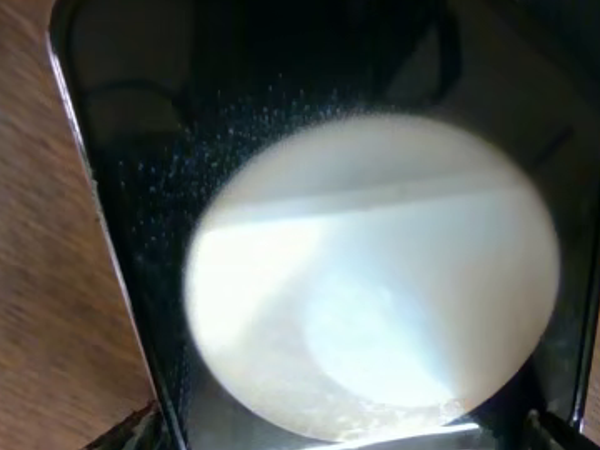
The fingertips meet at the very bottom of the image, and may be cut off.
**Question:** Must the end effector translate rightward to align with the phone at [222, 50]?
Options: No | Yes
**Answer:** No

